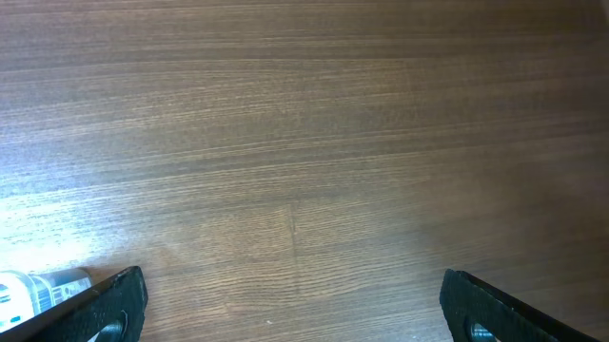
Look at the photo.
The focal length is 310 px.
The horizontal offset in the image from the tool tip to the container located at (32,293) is 0.20m to the left.
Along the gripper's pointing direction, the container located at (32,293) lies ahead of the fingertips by 0.10m.
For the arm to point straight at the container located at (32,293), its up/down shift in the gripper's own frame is 0.11m down.
